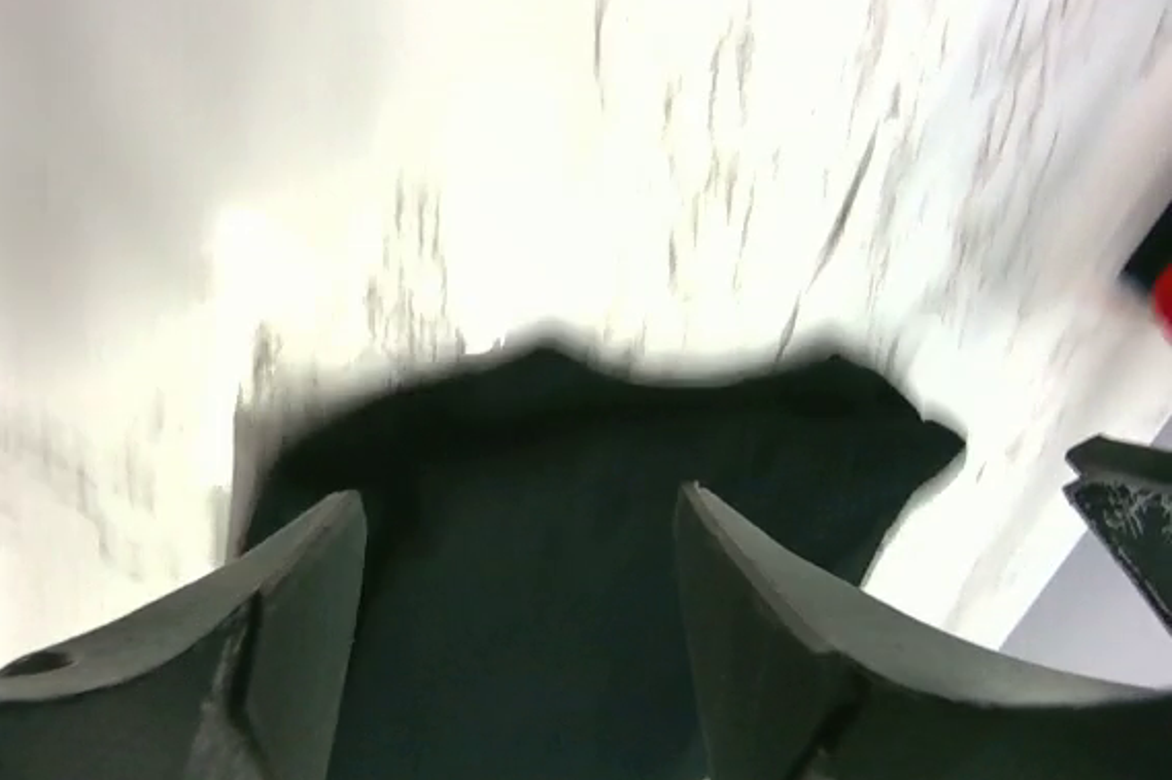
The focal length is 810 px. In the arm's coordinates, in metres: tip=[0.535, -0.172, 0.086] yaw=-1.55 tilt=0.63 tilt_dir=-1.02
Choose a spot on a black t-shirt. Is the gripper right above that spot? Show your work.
Black t-shirt: at (534, 684)
Where the gripper would land: (376, 352)
Gap right in the image ≈ 0.042 m
Gap up in the image ≈ -0.147 m
Image right, in the arm's axes = (cos(yaw), sin(yaw)) = (cos(-1.55), sin(-1.55)) = (0.021, -1.000)
Image up, in the arm's axes = (-sin(yaw), cos(yaw)) = (1.000, 0.021)
Move = gap right · image right + gap up · image up = 0.042 · (0.021, -1.000) + (-0.147) · (1.000, 0.021) = (-0.146, -0.045) m
New position = tip + move = (0.535, -0.172) + (-0.146, -0.045) = (0.389, -0.217) m
Distance to move = √((-0.146)² + (-0.045)²) = 0.153 m
Lined up (within 0.02 m)? 0.153 ≥ 0.02, so no
